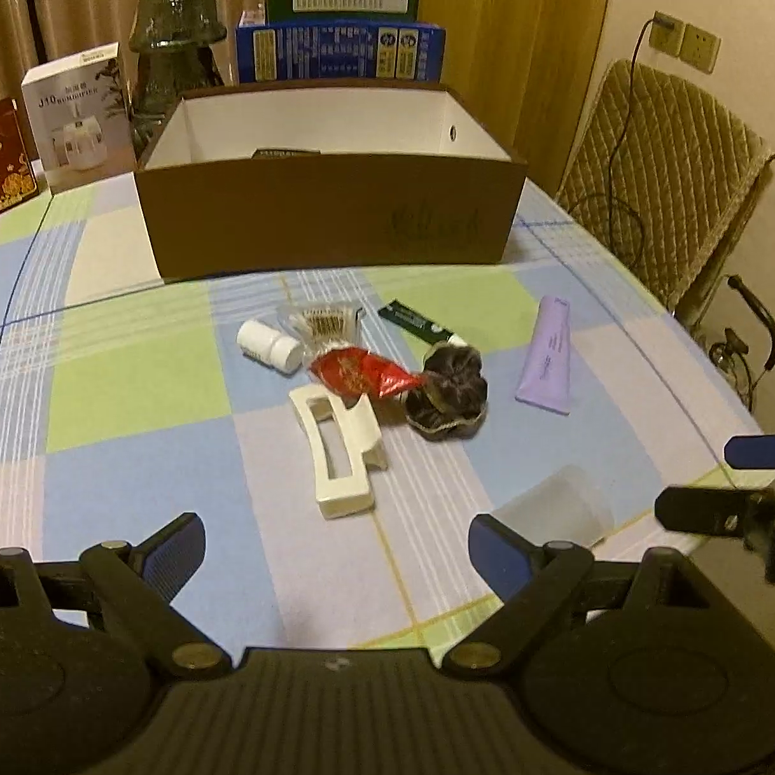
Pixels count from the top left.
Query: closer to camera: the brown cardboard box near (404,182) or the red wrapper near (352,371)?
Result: The red wrapper
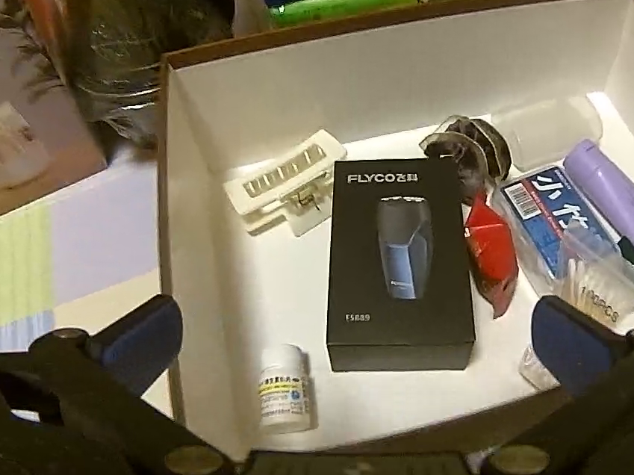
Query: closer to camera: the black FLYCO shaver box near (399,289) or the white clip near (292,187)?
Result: The black FLYCO shaver box
